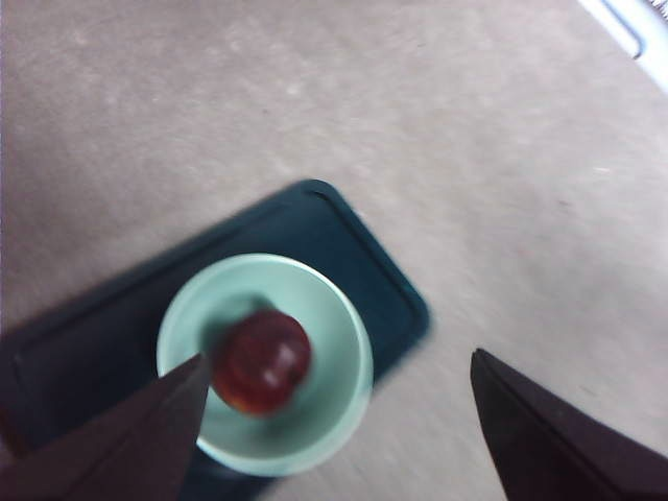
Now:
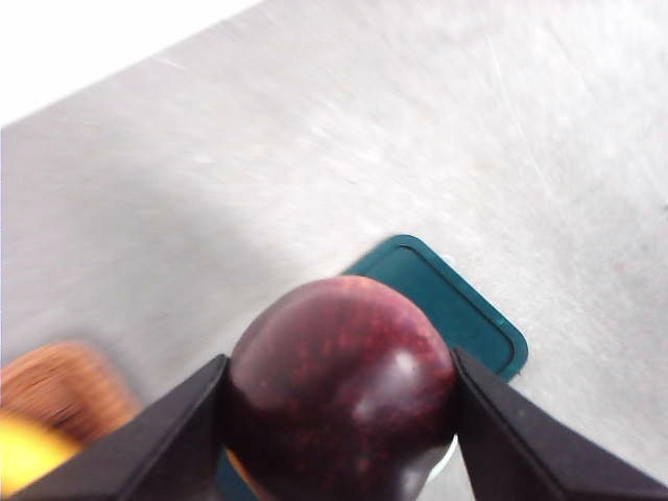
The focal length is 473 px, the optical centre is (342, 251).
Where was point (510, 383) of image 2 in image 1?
[409, 353]
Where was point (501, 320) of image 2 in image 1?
[407, 288]
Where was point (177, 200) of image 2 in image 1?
[36, 82]
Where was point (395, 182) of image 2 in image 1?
[314, 122]
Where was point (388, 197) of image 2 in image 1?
[305, 137]
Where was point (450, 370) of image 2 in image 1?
on the gripper
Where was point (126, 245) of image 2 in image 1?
out of view
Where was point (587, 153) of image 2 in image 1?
[502, 139]
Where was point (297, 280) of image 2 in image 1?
[186, 208]
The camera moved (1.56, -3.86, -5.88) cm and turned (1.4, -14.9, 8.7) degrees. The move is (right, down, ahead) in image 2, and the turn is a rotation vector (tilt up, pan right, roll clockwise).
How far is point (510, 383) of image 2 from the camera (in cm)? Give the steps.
Match in image 1: (409, 353)
Lens distortion: small
With the camera's turn undone = (409, 353) rotated by (-1.4, 14.9, -8.7) degrees = (560, 352)
Disparity in x = 560 - 510 = 50 px
Pixels from centre = 560 - 342 = 218 px
Depth = (focal length × move right - pixels from centre × move ahead) / disparity = (473 × 1.56 - 218 × (-5.88)) / 50 = (737.88 - (-1281.84)) / 50 = 2019.72 / 50 = 40.4 cm
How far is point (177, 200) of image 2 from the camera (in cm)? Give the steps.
Match in image 1: (36, 82)
Lens distortion: small
With the camera's turn undone = (36, 82) rotated by (-1.4, 14.9, -8.7) degrees = (172, 148)
Disparity in y = 148 - 200 = -52 px
Pixels from centre = 148 - 251 = -103 px
Depth = (focal length × move down - pixels from centre × move ahead) / disparity = (473 × (-3.86) - (-103) × (-5.88)) / (-52) = (-1825.78 - 605.64) / (-52) = -2431.42 / (-52) = 46.8 cm
